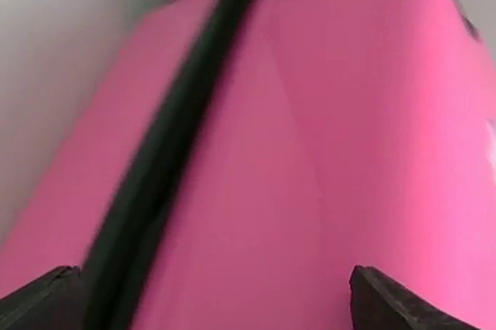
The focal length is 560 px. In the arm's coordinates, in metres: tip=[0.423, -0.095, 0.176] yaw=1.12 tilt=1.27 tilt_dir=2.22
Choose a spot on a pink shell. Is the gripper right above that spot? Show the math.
Pink shell: at (349, 125)
Spot straight below the gripper: (139, 278)
Offset right in the picture ≈ 0.044 m
Offset up in the picture ≈ 0.048 m
Picture right, in the arm's axes = (cos(yaw), sin(yaw)) = (cos(1.12), sin(1.12)) = (0.436, 0.900)
Picture up, in the arm's axes = (-sin(yaw), cos(yaw)) = (-0.900, 0.436)
Move = offset right · picture right + offset up · picture up = 0.044 · (0.436, 0.900) + 0.048 · (-0.900, 0.436) = (-0.024, 0.061) m
Goal = tip + move = (0.423, -0.095) + (-0.024, 0.061) = (0.399, -0.034) m
Length of the move = √((-0.024)² + 0.061²) = 0.066 m
Lined up (within 0.02 m)? 0.066 ≥ 0.02, so no
